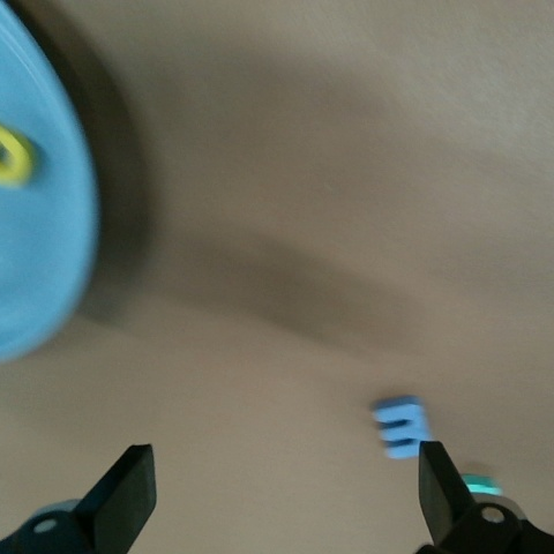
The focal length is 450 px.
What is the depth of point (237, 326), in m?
0.235
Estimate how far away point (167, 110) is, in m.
0.194
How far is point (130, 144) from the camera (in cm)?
20.1
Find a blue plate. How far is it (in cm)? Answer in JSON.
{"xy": [14, 277], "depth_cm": 22.6}
